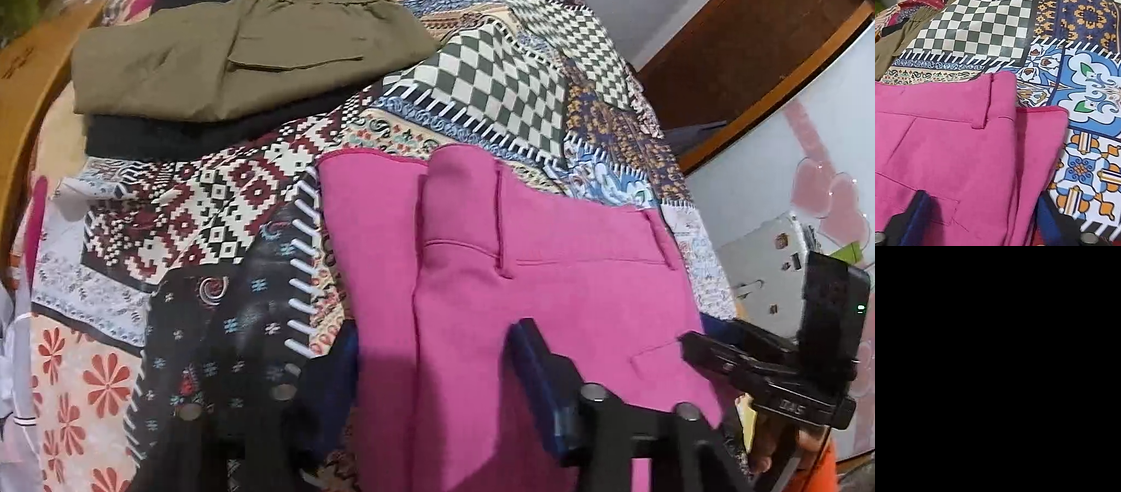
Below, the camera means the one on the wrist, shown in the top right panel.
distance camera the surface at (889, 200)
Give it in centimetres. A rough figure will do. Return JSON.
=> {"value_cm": 12}
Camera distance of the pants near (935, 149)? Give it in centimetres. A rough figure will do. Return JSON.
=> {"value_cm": 13}
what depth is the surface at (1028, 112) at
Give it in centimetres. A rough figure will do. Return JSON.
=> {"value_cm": 16}
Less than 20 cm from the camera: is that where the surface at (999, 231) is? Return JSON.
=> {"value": true}
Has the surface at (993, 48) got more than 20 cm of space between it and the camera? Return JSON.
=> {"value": true}
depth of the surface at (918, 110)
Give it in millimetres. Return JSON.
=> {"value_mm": 162}
